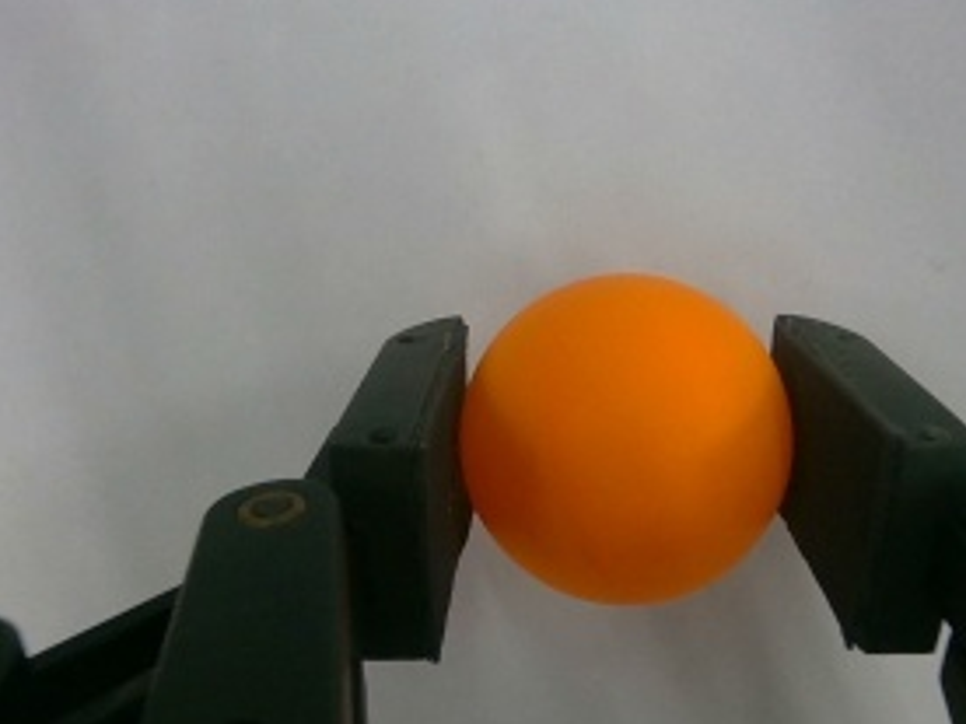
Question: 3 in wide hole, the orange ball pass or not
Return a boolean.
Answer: True

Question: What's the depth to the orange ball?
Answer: Approximately 3.2 in

